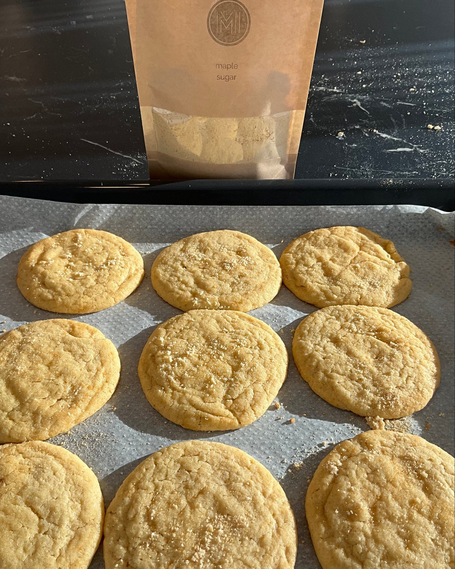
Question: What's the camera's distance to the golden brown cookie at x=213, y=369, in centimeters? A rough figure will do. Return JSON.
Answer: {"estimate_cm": 36}

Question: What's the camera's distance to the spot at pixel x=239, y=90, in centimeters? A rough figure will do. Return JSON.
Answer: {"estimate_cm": 40}

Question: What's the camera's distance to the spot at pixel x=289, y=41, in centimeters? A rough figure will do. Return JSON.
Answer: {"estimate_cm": 38}

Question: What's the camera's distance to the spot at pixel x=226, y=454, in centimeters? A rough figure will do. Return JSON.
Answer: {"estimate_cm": 33}

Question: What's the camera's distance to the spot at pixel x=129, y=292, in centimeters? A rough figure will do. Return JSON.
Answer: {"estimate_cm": 40}

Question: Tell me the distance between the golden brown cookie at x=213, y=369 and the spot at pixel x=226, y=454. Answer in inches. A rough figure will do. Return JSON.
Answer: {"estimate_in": 2}

